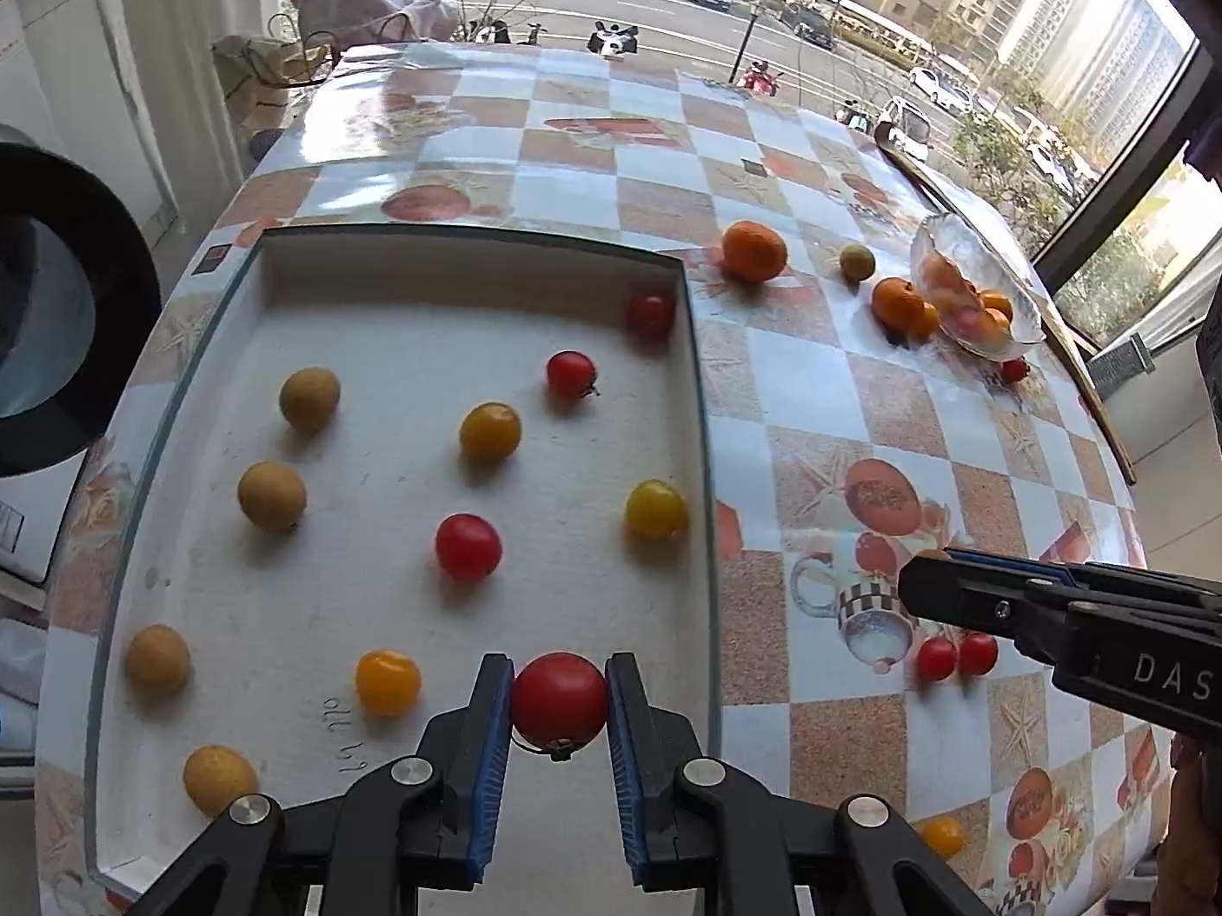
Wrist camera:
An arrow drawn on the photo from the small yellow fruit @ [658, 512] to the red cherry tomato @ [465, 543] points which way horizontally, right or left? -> left
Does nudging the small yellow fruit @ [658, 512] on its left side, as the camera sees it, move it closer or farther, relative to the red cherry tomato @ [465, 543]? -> farther
